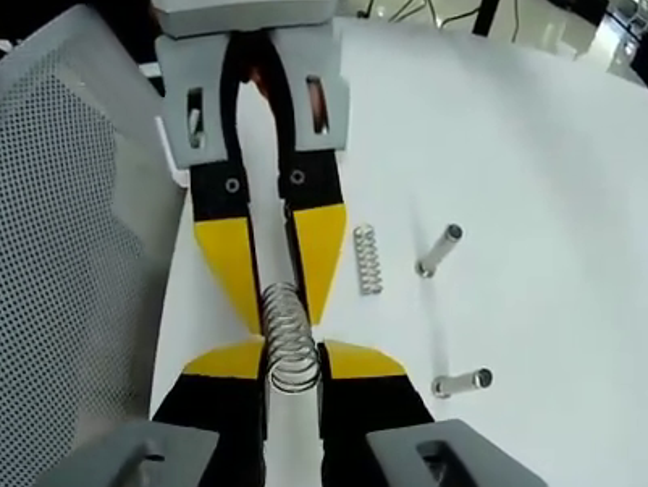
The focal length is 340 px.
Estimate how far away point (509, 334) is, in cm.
20.6
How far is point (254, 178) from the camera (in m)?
0.30
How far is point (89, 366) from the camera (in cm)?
18.6
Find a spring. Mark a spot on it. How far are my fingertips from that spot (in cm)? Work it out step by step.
Where the fingertips would meet: at (292, 352), depth ≈ 12.5 cm
Spring: at (288, 334), depth ≈ 12.0 cm
Forward = object depth - fingertip depth = 12.0 - 12.5 = -0.5 cm
Right of the fingertips ≈ -0.2 cm
Down from the fingertips ≈ -1.1 cm
Total distance = √(forward² + right² + down²) = √((-0.5)² + (-0.2)² + (-1.1)²) = 1.2 cm
